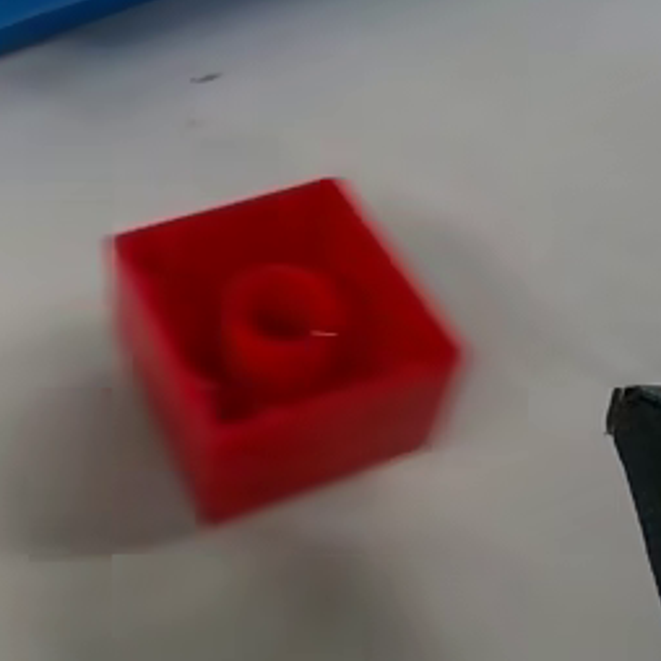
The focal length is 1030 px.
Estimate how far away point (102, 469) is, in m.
0.131
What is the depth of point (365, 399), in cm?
12.1
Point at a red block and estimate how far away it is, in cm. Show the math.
Position in the image: (295, 365)
Endpoints: (239, 204), (340, 478)
Size in pixels = √((340 − 239)² + (478 − 204)²) = 292 px
True size ≈ 3.7 cm
Distance = focal length × true size ÷ size in pixels = 1030 × 3.7 ÷ 292 = 13.1 cm
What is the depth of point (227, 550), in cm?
12.4
